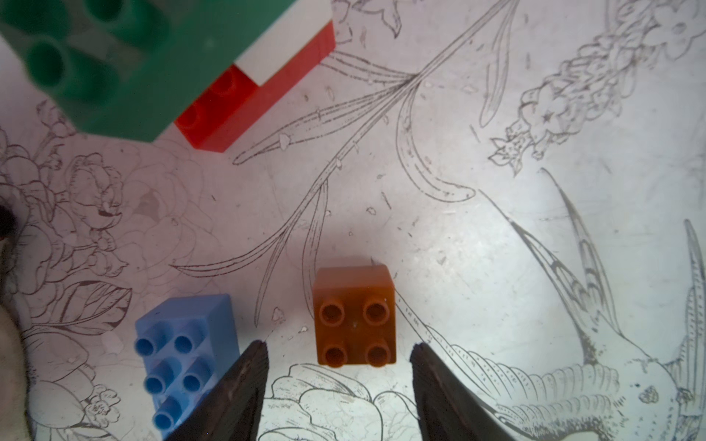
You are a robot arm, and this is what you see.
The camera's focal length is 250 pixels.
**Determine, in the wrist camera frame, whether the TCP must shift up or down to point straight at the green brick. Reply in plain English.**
Judging by the wrist camera, the tool tip reaches alignment with the green brick by moving up.

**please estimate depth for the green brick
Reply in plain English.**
The distance from the camera to the green brick is 4.8 centimeters.

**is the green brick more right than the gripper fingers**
No

